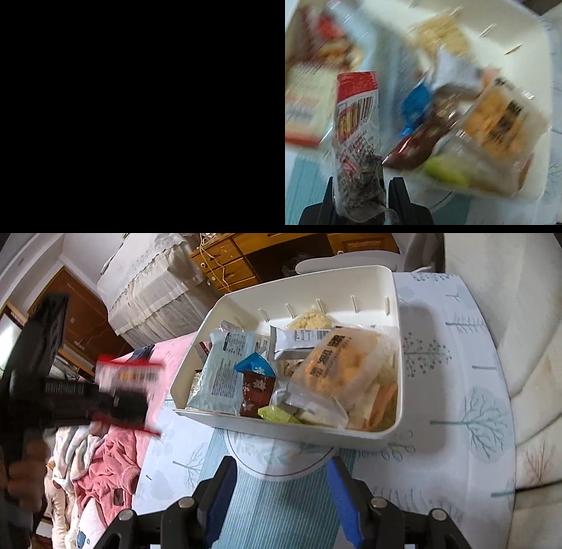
the surface at <408, 29> camera range (centimetres) ... 33.5
range to the surface at <319, 86> (centimetres) ... 22.2
sensor-to-surface at <313, 59> distance (centimetres) ... 22.8
3D distance between the surface at <458, 211> and the surface at <313, 59> (centimetres) ... 25.8
the surface at <535, 142> depth (from camera) (centimetres) ... 28.1
far object the surface at <458, 211> vs the surface at <293, 58> ... surface at <458, 211>
the surface at <405, 222> depth value (centimetres) ... 8.6
measured distance the surface at <293, 58> to the surface at <319, 86> (centimetres) ... 3.8
